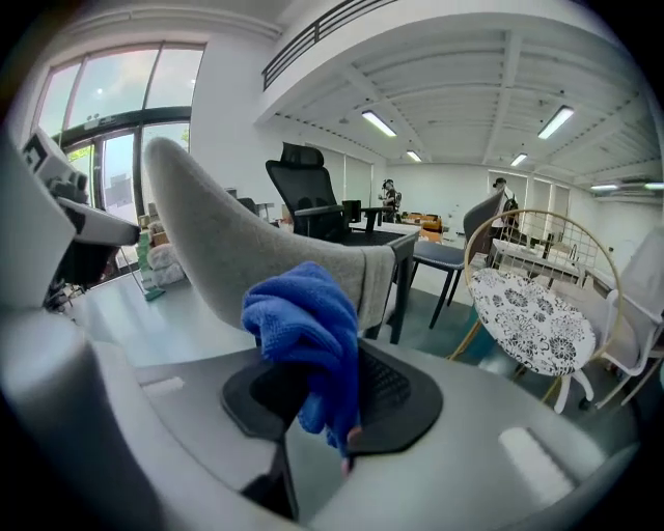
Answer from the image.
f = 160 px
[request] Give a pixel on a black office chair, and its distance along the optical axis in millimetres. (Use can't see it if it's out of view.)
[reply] 306,191, 949 millimeters
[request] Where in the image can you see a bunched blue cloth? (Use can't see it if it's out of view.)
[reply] 306,322
